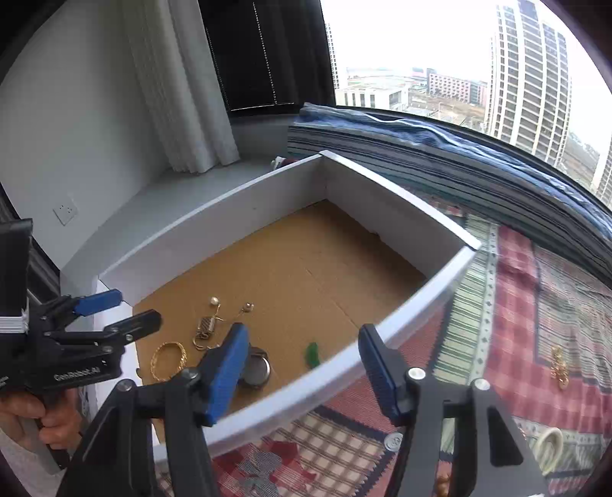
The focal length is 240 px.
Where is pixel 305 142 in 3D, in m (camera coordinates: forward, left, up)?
(0.533, -0.007, 0.304)

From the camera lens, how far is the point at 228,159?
0.687m

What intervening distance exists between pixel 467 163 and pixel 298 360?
45.6 centimetres

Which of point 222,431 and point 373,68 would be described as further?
point 373,68

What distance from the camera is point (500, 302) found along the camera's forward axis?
26.0 centimetres

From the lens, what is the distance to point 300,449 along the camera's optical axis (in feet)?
0.650

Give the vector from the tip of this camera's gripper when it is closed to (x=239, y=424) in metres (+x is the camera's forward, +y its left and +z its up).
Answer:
(0.014, 0.049, -0.085)

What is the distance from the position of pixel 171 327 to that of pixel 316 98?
0.660 metres

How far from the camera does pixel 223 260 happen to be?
1.287 feet

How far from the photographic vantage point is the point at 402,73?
0.408 meters

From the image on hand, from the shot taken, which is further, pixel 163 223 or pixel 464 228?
pixel 163 223

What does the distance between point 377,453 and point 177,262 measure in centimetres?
40.8

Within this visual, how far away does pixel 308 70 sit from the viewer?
488mm

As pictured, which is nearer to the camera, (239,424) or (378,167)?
(239,424)

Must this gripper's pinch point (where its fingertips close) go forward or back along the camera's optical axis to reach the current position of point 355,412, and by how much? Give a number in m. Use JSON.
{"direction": "forward", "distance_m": 0.089}

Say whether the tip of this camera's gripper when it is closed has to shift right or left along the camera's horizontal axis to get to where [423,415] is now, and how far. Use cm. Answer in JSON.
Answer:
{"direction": "right", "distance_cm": 3.5}

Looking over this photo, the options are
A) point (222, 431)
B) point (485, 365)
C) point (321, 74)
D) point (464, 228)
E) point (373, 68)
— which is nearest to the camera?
point (222, 431)

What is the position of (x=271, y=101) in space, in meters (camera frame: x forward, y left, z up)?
(0.656, 0.106, 0.552)

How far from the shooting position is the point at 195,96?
1.697ft

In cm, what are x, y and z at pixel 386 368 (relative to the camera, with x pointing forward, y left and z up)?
(8.1, -3.3, -4.0)

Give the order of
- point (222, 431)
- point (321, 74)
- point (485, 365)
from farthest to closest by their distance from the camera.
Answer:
point (321, 74) → point (485, 365) → point (222, 431)

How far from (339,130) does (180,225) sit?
39.4 cm

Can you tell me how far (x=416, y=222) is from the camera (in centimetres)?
27.9

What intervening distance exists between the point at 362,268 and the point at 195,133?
2.122 feet

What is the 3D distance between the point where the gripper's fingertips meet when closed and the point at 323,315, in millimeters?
178

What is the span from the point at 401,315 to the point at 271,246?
264 mm

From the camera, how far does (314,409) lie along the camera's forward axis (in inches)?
8.93
